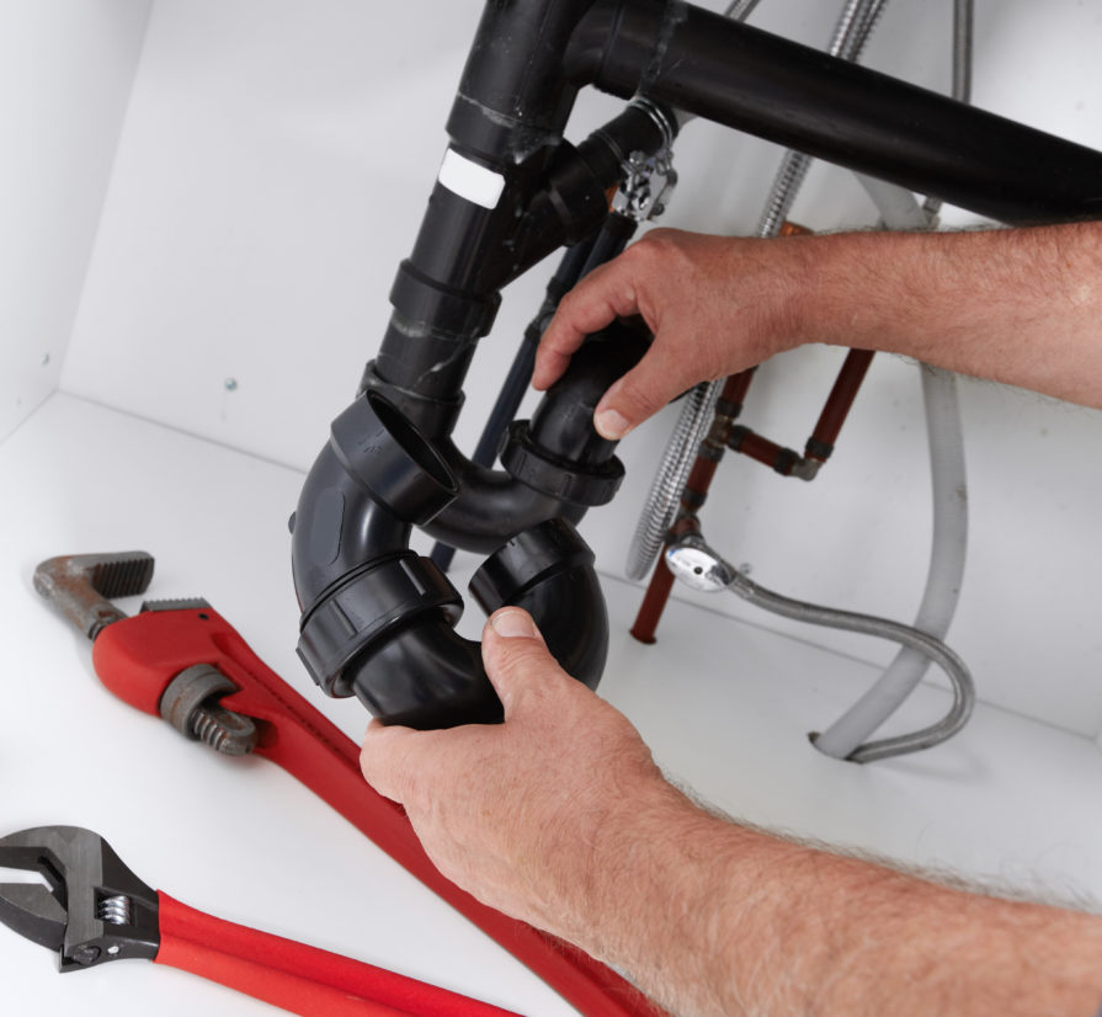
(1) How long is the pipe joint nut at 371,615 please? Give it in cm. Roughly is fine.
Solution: 7 cm.
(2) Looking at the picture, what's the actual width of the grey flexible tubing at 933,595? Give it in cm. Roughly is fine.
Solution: 2 cm or so.
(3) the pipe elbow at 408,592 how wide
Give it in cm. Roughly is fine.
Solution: Around 12 cm across.
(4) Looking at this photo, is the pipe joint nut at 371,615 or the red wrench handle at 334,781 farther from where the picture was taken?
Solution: The farther one is the red wrench handle.
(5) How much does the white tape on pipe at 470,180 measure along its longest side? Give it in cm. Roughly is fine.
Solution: around 3 cm
